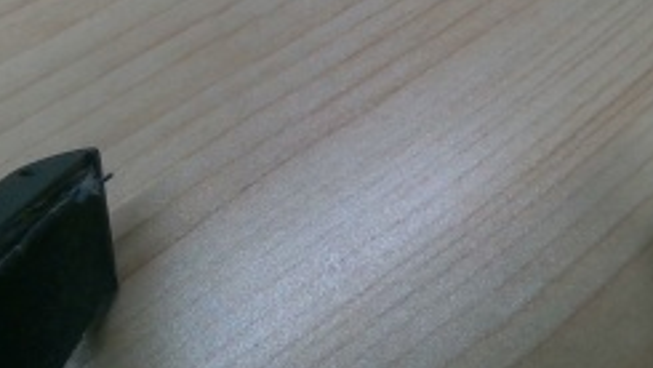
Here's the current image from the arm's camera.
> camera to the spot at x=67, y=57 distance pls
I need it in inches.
Depth: 4.7 inches.
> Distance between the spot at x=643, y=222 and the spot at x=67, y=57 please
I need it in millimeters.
~117 millimeters
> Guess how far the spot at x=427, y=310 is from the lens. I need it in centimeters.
That's 10.1 centimeters.
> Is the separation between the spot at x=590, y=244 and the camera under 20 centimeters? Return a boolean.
true
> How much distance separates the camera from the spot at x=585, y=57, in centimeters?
I'd estimate 11.6 centimeters.
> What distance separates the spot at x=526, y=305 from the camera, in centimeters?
I'd say 10.1 centimeters.
